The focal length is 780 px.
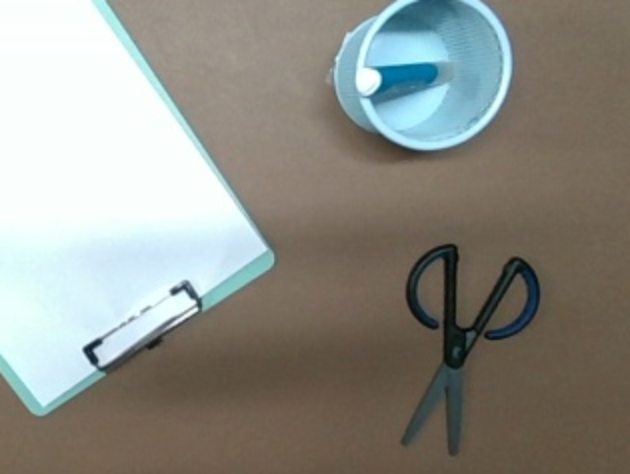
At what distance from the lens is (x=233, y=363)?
578mm

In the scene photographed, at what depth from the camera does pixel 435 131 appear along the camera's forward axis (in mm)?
519

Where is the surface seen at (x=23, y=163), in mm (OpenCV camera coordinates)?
(-208, -53, 535)

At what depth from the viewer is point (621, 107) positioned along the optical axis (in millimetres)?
584

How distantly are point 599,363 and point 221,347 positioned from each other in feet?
0.939

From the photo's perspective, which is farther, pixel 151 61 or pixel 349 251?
pixel 349 251

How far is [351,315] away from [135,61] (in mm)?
240

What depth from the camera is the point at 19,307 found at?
0.550 meters

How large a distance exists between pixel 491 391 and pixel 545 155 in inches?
7.05

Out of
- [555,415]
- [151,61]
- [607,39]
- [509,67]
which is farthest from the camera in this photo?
[555,415]

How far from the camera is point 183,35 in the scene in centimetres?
53.9

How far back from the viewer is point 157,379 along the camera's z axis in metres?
0.573

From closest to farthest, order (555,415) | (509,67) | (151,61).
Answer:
(509,67)
(151,61)
(555,415)

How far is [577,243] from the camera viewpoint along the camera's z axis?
596 mm

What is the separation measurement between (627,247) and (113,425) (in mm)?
405

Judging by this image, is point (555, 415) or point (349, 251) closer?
point (349, 251)

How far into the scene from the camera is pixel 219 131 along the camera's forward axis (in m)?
0.552

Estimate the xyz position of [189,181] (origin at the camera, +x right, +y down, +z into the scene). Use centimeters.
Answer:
(-9.1, -4.0, 55.1)

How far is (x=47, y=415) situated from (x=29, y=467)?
0.047 metres

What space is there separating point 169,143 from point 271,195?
8.2cm

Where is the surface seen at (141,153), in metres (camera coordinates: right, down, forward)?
(-0.124, -0.060, 0.544)

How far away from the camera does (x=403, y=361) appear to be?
1.948 ft
